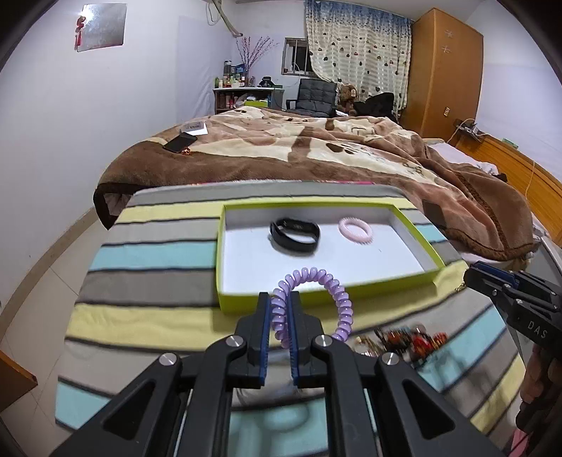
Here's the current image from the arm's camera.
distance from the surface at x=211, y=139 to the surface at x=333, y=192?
64.0 centimeters
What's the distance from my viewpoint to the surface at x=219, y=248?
22.3 centimeters
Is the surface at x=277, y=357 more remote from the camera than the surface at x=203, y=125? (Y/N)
N
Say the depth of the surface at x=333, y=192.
41.1 centimeters
